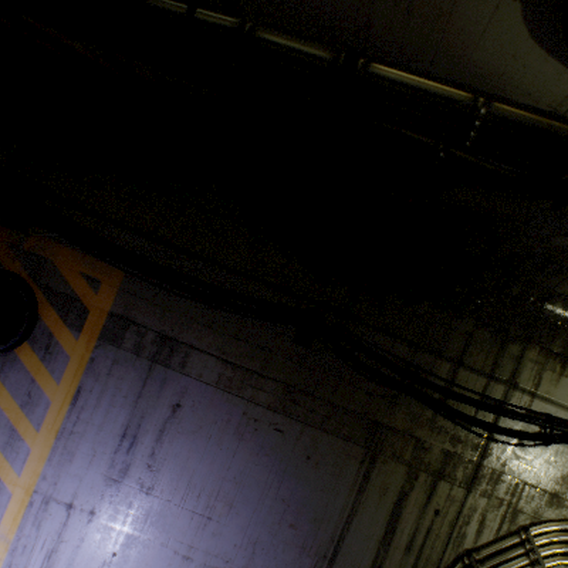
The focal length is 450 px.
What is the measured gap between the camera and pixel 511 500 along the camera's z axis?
4.11 metres

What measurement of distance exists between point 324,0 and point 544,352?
3741 millimetres

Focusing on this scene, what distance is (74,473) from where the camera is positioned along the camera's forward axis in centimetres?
448

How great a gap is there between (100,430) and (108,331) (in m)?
0.97

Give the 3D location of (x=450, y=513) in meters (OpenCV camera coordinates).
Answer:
(1.63, 2.25, 4.15)

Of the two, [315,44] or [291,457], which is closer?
[315,44]

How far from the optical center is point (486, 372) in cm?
426

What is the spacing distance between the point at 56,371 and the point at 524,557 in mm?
4880

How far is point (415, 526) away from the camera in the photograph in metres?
4.16

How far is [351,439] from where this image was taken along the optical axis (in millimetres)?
4296

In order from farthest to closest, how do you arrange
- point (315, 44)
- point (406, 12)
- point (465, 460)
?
point (465, 460), point (315, 44), point (406, 12)

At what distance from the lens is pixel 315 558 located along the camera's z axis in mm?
4208

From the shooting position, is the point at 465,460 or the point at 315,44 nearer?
the point at 315,44

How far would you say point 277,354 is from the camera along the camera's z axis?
175 inches

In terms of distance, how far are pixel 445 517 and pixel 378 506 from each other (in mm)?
662

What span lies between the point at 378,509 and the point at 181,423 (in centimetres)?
210

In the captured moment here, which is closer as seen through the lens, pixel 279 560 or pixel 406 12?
pixel 406 12

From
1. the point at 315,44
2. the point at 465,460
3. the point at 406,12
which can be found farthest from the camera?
the point at 465,460

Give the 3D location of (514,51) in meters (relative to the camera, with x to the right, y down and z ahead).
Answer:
(0.95, -0.93, 1.85)

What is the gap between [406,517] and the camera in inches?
164

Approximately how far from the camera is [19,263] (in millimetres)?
4733

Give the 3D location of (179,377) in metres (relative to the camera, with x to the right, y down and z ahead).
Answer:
(-1.00, 0.94, 4.49)

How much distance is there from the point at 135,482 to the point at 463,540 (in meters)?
3.24
